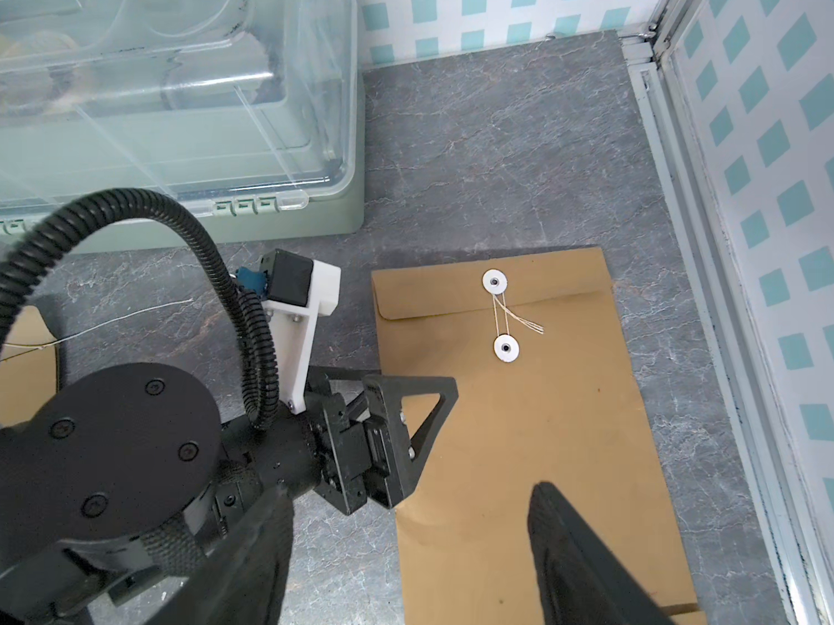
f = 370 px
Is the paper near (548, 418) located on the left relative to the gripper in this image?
No

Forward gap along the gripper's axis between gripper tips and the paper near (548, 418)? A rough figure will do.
22 cm

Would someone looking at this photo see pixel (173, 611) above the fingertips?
No

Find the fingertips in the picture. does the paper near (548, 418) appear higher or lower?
Higher

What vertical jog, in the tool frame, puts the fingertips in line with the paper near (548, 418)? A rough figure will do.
Down: 16 cm

